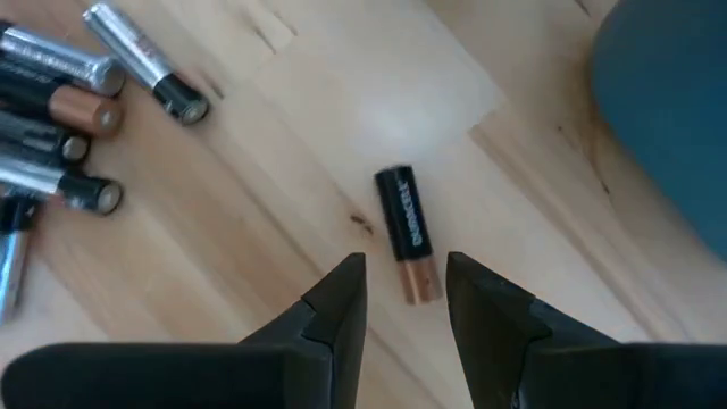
(1) Suppose someone mistakenly exchanged the positions of the silver battery at 122,38 and the black-and-copper battery at 398,191. Would the black-and-copper battery at 398,191 end up on the right or left of the silver battery at 122,38 from this camera's view?
Solution: Left
(2) Tapping the silver battery at 122,38 on its right edge sends it which way, away from the centre or toward the centre of the image?
Solution: Away from the centre
(3) With 12 o'clock as straight ahead, which is closer to the direction of the dark teal bin at 660,51 for a viewer at the camera looking where it looks: 3 o'clock or 9 o'clock?
Solution: 3 o'clock
(4) Suppose the left side of the image were blacked out. Would the part of the dark teal bin at 660,51 be hidden?
Solution: No
(5) To slide the AA battery at 59,142 toward the centre of the photo, which side of it should I push, left or right?
Solution: Left
